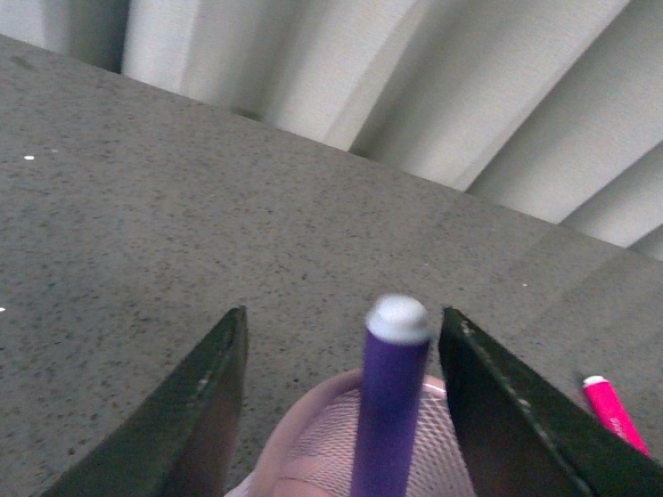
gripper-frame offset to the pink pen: right by 0.20 m, down by 0.18 m and forward by 0.13 m
